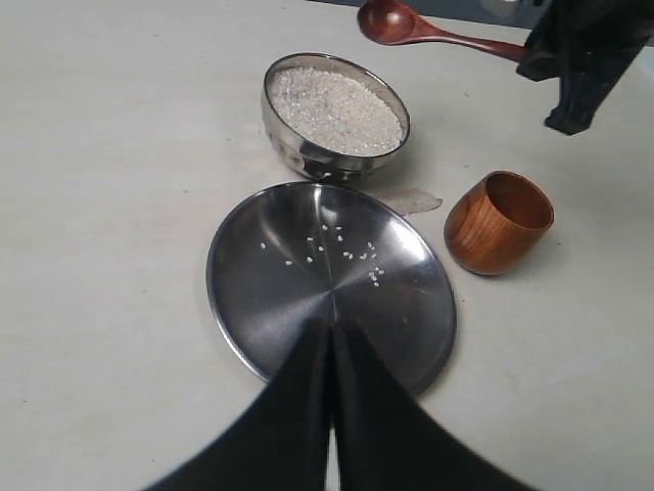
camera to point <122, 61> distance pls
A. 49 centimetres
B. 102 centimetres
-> A
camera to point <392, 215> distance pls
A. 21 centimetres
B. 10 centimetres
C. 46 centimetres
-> C
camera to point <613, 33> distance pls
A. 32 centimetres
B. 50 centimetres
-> A
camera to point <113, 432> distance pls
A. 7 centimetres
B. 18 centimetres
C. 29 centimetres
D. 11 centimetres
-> C
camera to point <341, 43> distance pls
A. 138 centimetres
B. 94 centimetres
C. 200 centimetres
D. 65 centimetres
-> D
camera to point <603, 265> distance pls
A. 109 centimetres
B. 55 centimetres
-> B
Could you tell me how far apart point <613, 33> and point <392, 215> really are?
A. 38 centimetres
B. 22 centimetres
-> B
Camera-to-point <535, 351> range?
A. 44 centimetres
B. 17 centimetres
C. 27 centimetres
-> A
